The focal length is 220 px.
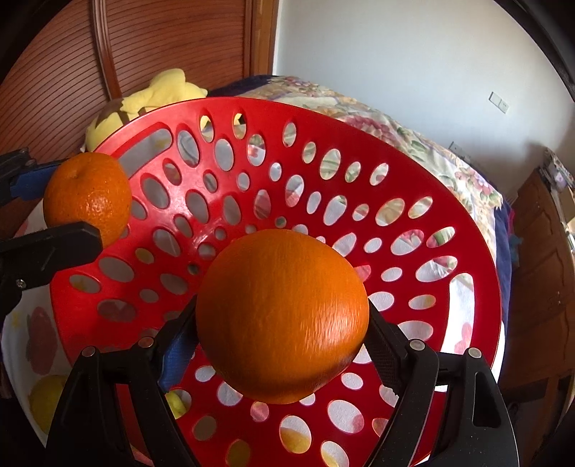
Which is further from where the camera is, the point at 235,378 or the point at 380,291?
the point at 380,291

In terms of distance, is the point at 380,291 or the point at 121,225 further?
the point at 380,291

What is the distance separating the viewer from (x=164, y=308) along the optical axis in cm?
12.9

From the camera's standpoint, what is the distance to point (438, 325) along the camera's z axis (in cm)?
9.6

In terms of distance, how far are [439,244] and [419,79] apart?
1.786m

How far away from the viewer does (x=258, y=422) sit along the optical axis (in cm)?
8.0

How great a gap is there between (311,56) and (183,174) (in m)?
2.039

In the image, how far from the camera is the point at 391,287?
140 mm

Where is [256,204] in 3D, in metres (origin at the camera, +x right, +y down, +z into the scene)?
(-0.028, -0.027, 0.197)

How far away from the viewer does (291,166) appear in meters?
0.182

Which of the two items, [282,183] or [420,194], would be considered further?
[282,183]

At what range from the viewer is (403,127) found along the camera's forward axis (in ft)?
2.943

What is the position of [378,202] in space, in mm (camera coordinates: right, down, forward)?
(71, -25, 162)

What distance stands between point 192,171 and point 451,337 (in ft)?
0.915

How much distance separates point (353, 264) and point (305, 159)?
0.316 feet

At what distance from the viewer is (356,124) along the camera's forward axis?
2.789ft

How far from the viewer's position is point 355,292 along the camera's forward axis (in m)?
0.083

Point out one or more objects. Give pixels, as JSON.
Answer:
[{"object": "small orange", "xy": [87, 199]}]
